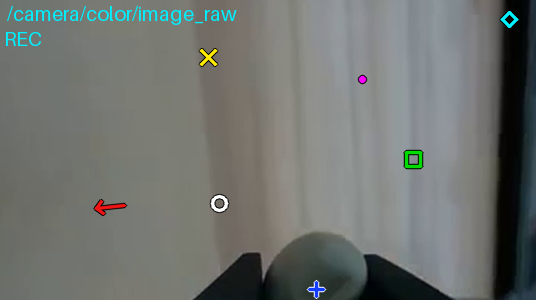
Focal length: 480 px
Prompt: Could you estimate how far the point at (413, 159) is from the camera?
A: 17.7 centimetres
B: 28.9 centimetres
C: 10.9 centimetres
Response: B

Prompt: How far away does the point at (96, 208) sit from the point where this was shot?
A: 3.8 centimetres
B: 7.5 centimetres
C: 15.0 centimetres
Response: C

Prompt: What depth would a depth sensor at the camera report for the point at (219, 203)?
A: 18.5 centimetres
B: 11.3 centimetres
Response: A

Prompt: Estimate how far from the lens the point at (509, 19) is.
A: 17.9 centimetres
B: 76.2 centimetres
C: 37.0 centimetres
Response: C

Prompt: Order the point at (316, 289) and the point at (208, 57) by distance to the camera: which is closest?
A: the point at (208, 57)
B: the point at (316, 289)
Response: B

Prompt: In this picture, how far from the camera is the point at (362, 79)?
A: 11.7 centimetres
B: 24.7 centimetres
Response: B

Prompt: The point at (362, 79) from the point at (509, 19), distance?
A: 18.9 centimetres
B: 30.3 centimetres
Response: A

